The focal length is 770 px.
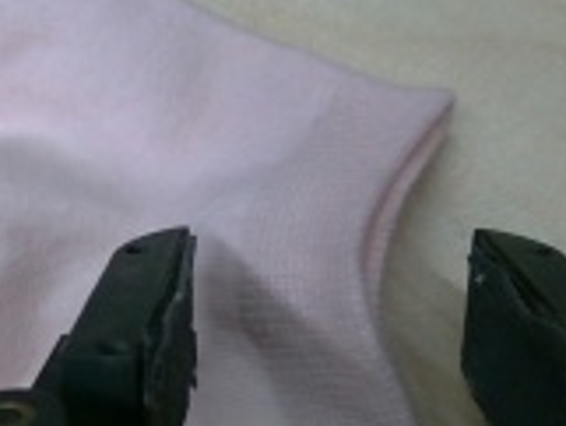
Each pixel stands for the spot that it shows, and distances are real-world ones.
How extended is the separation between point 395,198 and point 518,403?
1.71 inches

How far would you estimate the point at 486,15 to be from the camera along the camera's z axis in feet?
0.426

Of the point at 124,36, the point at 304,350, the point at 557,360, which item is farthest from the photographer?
the point at 124,36

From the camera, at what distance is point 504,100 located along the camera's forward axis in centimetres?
12.5

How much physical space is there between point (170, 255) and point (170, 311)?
0.011 m

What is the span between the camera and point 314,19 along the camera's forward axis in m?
0.133

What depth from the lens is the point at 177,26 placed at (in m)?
0.118

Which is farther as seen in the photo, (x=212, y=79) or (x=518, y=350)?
(x=212, y=79)

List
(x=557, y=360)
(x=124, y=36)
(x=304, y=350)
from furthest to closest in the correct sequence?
(x=124, y=36) > (x=304, y=350) > (x=557, y=360)

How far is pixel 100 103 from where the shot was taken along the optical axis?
4.48 inches

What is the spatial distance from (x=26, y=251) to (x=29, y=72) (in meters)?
0.030

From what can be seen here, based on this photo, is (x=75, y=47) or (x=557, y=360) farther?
(x=75, y=47)

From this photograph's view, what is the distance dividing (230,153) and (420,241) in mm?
33

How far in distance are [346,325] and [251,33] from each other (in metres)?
0.057

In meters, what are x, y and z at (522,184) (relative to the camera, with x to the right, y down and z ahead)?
(0.037, -0.004, 0.120)

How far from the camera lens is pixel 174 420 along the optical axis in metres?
0.079

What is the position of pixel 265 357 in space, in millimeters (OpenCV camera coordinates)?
(-2, 18, 97)

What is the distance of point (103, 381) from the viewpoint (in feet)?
0.221

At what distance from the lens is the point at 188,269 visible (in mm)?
88

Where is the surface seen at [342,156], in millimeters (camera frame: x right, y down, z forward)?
(8, -7, 104)

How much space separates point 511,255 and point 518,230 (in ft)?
0.108

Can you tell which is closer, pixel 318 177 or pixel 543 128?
pixel 318 177

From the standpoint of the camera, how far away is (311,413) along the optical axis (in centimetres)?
9.9
